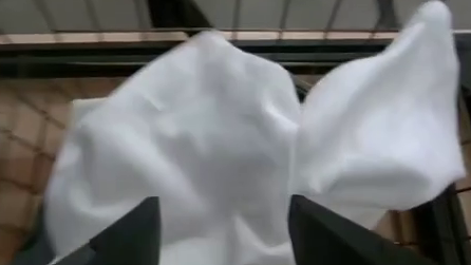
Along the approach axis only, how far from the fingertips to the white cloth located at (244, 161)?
about 3.7 cm
